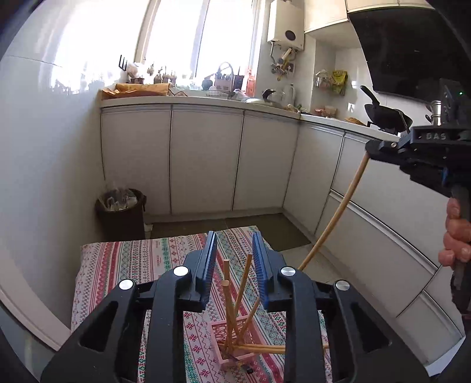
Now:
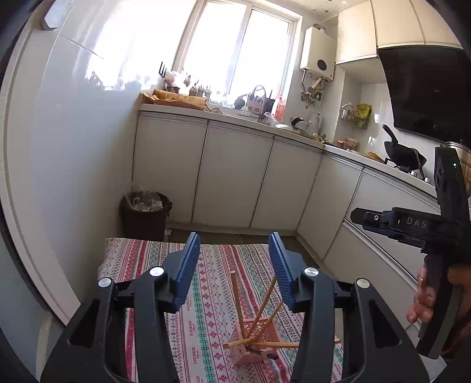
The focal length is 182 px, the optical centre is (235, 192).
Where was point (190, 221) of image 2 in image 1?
[169, 213]
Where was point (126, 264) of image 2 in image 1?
[99, 270]
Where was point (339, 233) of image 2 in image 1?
[327, 204]
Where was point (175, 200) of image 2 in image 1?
[150, 193]
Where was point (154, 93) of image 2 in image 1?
[116, 88]
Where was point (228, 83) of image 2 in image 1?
[194, 66]
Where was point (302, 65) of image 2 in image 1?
[269, 38]
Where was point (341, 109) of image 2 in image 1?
[315, 77]
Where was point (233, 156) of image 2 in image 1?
[203, 138]
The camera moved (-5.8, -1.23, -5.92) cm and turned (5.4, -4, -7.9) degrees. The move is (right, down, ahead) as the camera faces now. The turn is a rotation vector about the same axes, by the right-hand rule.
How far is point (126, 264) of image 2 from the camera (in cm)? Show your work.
Same point in image 1: (99, 270)
Lens distortion: too large to triangulate
Depth ≈ 41.8 cm
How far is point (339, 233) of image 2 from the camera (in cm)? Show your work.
Same point in image 1: (327, 204)
Lens distortion: too large to triangulate
Depth ≈ 93.2 cm
